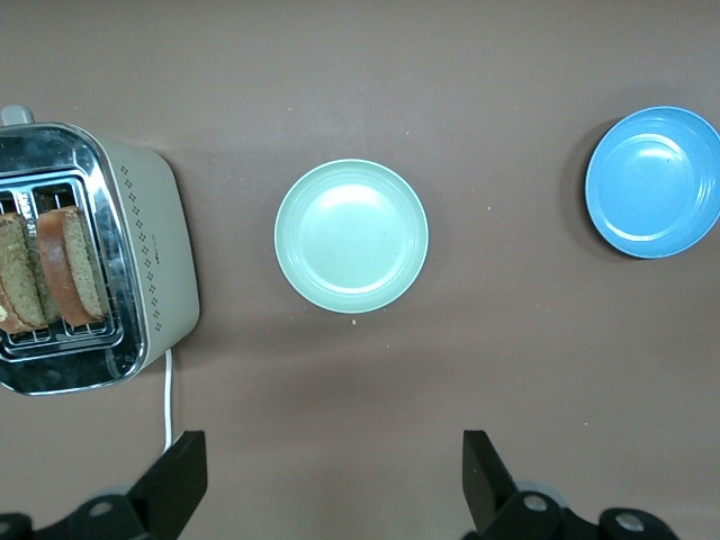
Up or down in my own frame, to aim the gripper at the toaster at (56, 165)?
up
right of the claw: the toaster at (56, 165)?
No.
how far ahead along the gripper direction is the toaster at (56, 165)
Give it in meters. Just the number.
0.230
